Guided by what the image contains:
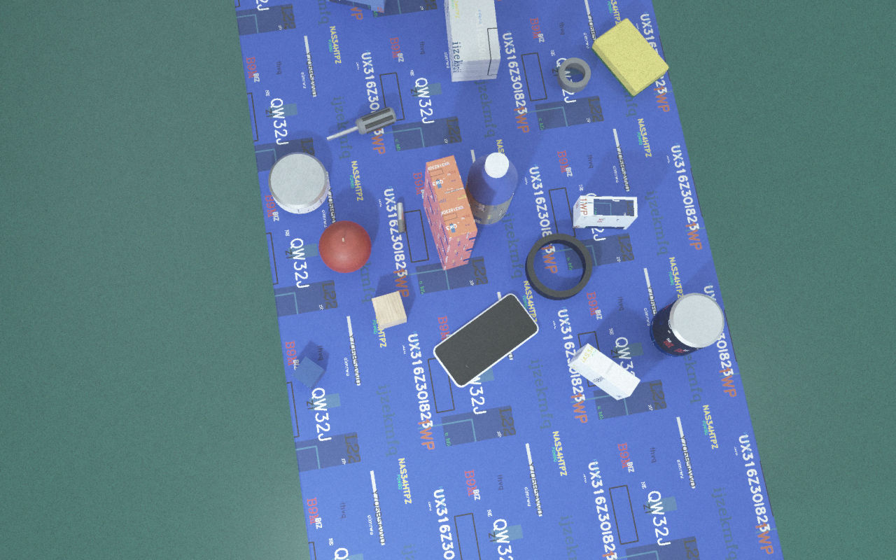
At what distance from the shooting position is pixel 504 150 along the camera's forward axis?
1.350 meters

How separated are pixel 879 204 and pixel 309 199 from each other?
167.2 cm

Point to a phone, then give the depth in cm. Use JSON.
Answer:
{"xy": [485, 340], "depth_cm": 128.1}

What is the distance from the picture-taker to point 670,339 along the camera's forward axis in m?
1.221

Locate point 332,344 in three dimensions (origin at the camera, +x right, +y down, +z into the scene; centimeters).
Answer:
(-16.5, 9.2, 127.8)

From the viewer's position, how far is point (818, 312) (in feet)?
7.388

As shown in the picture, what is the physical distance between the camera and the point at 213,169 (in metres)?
2.256

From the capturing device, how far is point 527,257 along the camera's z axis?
130.2 cm

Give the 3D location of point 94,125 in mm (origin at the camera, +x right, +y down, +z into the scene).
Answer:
(-890, -389, 2266)

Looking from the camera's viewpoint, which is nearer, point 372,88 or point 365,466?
point 365,466

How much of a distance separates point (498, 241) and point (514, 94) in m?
0.233

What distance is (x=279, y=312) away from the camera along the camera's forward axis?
1285 mm

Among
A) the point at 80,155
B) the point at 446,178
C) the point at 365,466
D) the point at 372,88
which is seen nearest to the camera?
the point at 446,178

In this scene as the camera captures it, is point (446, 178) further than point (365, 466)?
No

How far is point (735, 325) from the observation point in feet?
7.334

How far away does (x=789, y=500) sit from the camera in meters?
2.153

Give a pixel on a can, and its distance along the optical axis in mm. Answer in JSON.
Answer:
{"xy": [299, 183], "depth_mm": 1289}

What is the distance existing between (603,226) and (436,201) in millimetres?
294

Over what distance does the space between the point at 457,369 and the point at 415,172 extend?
0.301 metres
